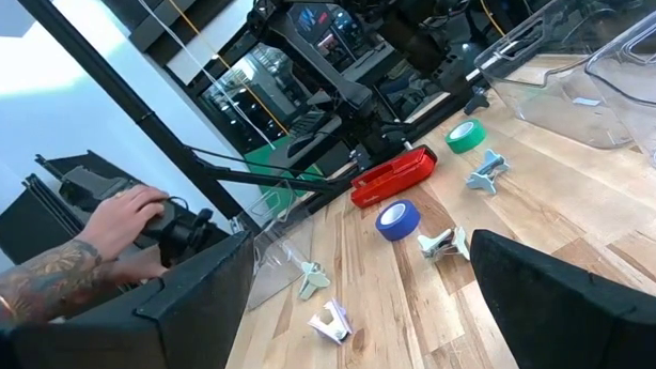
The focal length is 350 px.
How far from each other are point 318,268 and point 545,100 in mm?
377

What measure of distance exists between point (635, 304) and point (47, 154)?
11.780 ft

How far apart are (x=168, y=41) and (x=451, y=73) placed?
3631 millimetres

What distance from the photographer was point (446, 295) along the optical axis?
0.343 meters

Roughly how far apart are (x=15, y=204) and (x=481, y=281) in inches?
130.75

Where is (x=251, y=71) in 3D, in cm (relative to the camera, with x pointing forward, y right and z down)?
(352.0, -76.7, -114.1)

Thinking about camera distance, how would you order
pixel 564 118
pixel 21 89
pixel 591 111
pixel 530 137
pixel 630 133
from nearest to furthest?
pixel 630 133 < pixel 591 111 < pixel 564 118 < pixel 530 137 < pixel 21 89

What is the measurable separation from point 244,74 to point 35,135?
179.4 centimetres

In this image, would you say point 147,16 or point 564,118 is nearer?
point 564,118

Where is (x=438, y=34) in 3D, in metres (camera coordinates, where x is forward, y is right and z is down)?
(0.563, 0.181, -0.245)

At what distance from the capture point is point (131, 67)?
3.347 metres

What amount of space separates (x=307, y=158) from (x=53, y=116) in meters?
2.803

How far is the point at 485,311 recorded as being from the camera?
0.980 ft

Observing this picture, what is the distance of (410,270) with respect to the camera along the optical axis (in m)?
0.413

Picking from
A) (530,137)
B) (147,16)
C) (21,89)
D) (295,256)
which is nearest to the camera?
(530,137)

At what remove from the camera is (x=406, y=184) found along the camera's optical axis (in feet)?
1.909

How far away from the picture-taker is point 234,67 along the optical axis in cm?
350.7

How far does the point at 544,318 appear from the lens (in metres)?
0.075

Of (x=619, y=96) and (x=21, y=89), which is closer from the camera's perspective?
(x=619, y=96)

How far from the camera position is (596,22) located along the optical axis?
20.70 inches

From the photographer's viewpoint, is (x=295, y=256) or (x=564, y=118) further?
(x=295, y=256)

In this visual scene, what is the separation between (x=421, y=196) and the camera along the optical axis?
1.764 feet

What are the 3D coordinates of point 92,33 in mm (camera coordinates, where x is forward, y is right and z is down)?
(3225, -2167, -1385)
